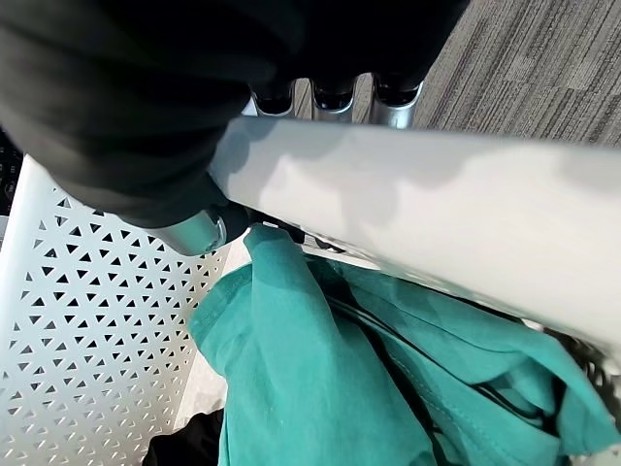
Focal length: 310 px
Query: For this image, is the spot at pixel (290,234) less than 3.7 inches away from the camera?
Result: no
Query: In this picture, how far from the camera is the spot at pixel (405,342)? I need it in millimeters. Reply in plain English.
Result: The distance between the lens and the spot at pixel (405,342) is 124 millimeters.
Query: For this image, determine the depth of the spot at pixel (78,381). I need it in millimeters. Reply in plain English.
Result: The distance between the lens and the spot at pixel (78,381) is 211 millimeters.
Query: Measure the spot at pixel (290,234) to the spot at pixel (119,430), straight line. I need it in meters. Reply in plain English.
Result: Measured in 3D, the distance from the spot at pixel (290,234) to the spot at pixel (119,430) is 0.247 meters.
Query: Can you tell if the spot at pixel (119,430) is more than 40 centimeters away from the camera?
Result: no
